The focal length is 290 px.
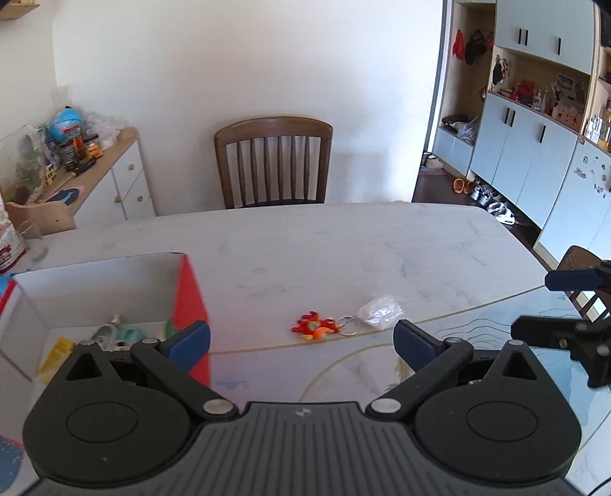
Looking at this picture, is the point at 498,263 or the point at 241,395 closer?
the point at 241,395

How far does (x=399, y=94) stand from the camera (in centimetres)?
106.0

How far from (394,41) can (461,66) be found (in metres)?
2.10

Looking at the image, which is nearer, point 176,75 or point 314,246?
point 314,246

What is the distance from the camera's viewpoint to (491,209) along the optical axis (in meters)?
2.03

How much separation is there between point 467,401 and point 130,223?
0.60 metres

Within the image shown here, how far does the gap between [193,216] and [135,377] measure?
0.48m

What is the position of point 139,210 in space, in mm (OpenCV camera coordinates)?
(-625, -169, 962)

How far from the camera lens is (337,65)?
0.94 metres

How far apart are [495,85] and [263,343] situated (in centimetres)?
274.5

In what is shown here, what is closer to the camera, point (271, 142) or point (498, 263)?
point (498, 263)

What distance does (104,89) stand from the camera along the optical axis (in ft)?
2.52

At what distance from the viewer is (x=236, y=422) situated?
0.168 feet

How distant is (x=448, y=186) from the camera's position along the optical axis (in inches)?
94.45

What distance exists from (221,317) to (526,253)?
23.57 inches

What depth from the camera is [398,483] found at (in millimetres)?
33

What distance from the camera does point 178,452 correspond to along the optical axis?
0.132ft

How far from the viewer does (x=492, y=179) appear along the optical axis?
6.678 ft

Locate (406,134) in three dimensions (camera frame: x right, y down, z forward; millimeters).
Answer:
(488, -560, 1199)

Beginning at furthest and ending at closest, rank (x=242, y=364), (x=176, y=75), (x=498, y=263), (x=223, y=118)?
(x=223, y=118) → (x=176, y=75) → (x=498, y=263) → (x=242, y=364)

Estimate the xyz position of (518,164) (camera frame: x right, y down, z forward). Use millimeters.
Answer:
(1704, -709, 1695)

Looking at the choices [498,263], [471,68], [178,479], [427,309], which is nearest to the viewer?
[178,479]

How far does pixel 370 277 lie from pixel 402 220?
182mm
